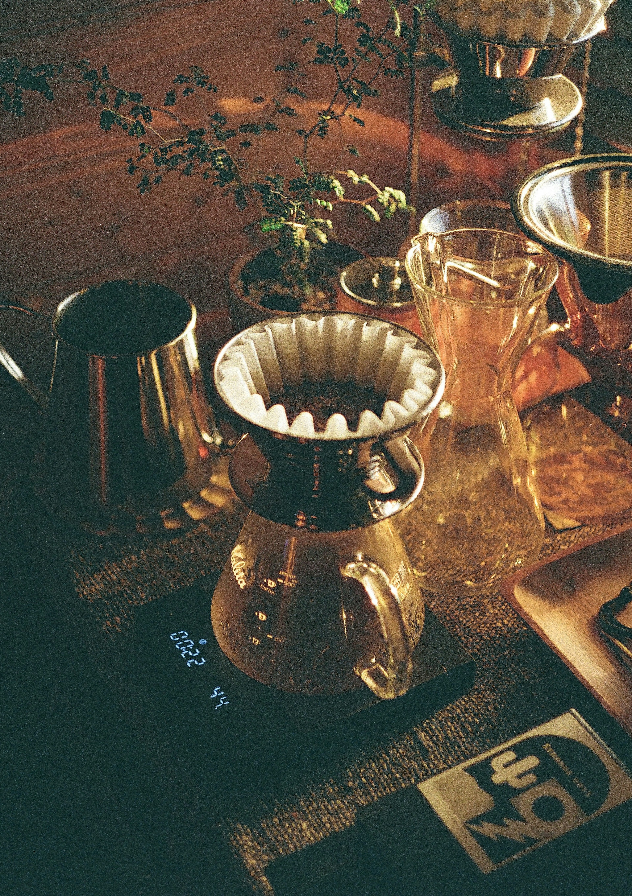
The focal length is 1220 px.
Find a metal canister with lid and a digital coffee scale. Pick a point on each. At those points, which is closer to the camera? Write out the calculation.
Metal canister with lid: pixel (378, 291), depth: about 82.4 cm
Digital coffee scale: pixel (251, 703), depth: about 65.3 cm
Depths: 65.3 < 82.4
Closer to the camera: digital coffee scale
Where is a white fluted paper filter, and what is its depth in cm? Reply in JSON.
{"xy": [324, 365], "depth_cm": 62.1}
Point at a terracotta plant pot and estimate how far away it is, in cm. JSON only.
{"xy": [264, 312], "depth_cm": 86.1}
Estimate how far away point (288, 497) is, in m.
0.60
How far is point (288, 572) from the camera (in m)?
0.63
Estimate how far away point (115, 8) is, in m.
0.87
